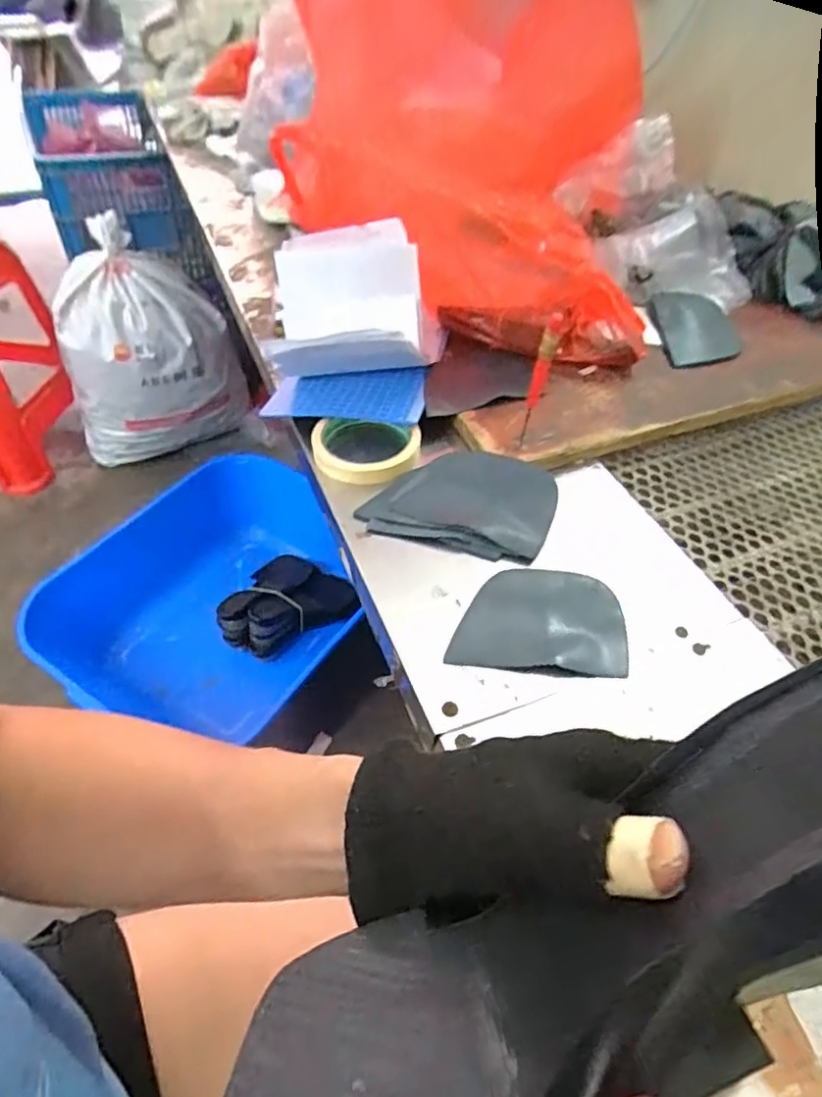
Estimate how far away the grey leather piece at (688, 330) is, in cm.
66.0
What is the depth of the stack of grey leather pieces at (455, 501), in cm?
49.2
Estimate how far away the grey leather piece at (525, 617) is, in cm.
42.3
